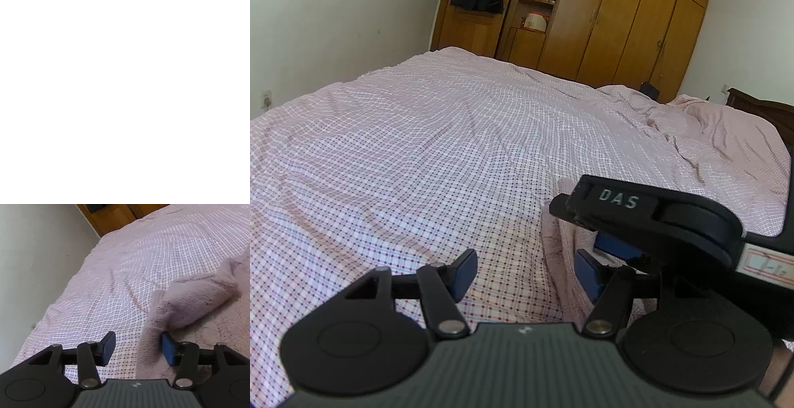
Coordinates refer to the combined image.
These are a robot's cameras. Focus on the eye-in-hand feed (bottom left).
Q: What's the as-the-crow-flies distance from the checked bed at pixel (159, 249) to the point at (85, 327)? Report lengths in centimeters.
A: ~30.8 centimeters
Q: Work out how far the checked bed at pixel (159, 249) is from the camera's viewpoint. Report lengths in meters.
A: It's roughly 0.452 meters from the lens.
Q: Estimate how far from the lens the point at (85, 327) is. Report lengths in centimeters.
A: Estimated at 36.5 centimeters.
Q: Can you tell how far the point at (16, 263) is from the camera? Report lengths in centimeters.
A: Roughly 156.5 centimeters.
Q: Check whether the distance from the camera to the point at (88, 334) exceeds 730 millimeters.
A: No.
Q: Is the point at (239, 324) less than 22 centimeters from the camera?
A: Yes.
